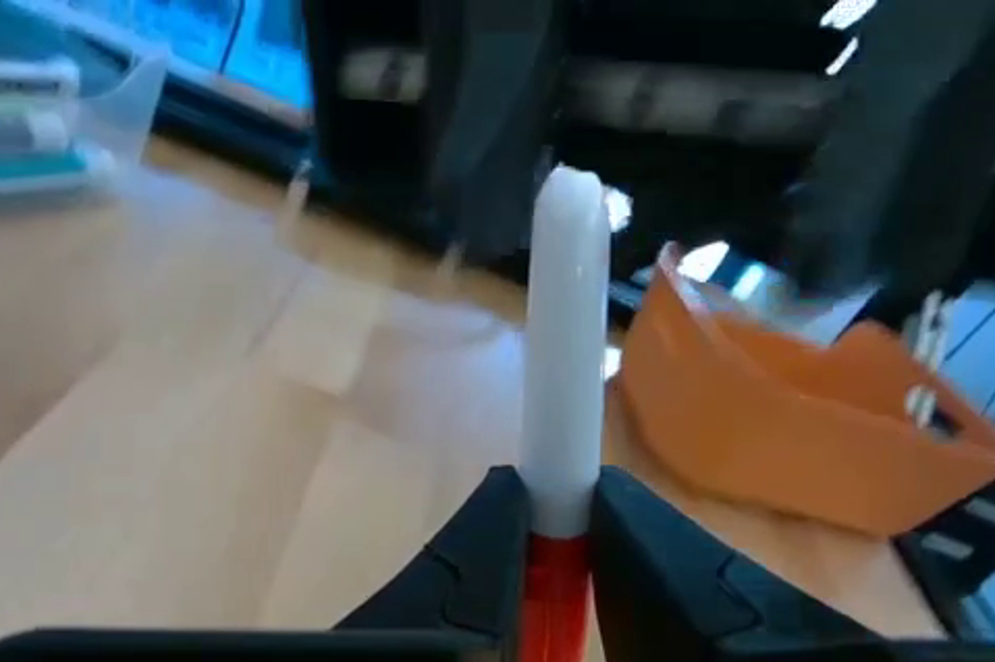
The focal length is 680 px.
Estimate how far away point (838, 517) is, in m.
0.379
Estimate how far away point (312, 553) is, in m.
0.233
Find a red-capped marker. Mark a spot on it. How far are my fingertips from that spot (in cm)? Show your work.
Where the fingertips would meet: at (536, 497), depth ≈ 11.0 cm
Red-capped marker: at (572, 225), depth ≈ 8.6 cm
Forward = object depth - fingertip depth = 8.6 - 11.0 = -2.4 cm
Right of the fingertips ≈ 0.2 cm
Down from the fingertips ≈ -3.9 cm
Total distance = sqrt(forward^2 + right^2 + down^2) = sqrt((-2.4)^2 + 0.2^2 + (-3.9)^2) = 4.6 cm
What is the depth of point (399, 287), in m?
0.409
